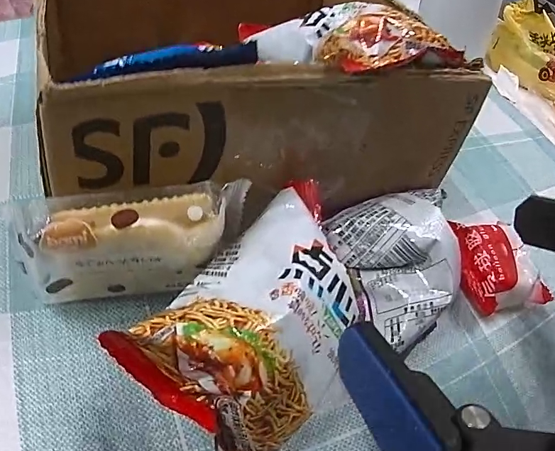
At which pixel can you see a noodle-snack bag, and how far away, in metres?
[255, 317], 0.128 metres

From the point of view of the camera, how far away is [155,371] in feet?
0.400

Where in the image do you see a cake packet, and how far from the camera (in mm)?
(126, 248), 144 mm

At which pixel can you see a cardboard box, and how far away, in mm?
(239, 132), 150 mm

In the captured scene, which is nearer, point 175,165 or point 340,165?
point 175,165

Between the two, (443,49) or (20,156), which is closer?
(443,49)

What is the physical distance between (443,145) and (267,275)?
0.119 metres

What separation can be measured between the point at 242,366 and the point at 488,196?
0.857 ft

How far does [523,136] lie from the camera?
1.293 feet

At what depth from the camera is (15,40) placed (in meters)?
0.337

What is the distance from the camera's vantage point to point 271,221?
0.167m

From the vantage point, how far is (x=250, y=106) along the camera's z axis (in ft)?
0.474

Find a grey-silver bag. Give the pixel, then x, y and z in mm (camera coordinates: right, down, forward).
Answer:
[394, 252], at (52, 12, 186)

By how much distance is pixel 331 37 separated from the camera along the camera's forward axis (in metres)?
0.161

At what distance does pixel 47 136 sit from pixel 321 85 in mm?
96

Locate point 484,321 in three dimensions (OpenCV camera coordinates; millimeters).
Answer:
(122, 54, 227)

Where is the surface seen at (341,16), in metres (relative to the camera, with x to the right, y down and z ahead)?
(0.035, -0.096, 0.190)

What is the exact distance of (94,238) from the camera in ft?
0.443

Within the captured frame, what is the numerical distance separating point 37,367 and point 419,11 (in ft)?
2.669

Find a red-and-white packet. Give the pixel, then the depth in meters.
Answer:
(492, 260), 0.221 meters

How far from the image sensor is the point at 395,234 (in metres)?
0.187

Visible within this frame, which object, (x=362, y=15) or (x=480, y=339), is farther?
(x=480, y=339)
